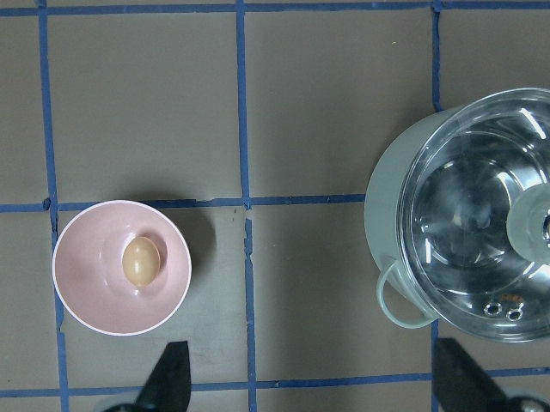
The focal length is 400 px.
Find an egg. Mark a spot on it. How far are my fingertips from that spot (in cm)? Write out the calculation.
Where the fingertips would meet: pixel (308, 349), depth ≈ 16.0 cm
Egg: pixel (140, 261), depth ≈ 46.3 cm
Forward = object depth − fingertip depth = 46.3 − 16.0 = 30.3 cm
Right of the fingertips ≈ -17.3 cm
Down from the fingertips ≈ 0.7 cm
Distance = √(forward² + right² + down²) = √(30.3² + (-17.3)² + 0.7²) = 34.9 cm
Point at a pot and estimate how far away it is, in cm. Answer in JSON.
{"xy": [387, 197], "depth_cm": 40.9}
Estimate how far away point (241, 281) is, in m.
0.51
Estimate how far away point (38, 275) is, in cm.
49.8
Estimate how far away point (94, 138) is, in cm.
49.0
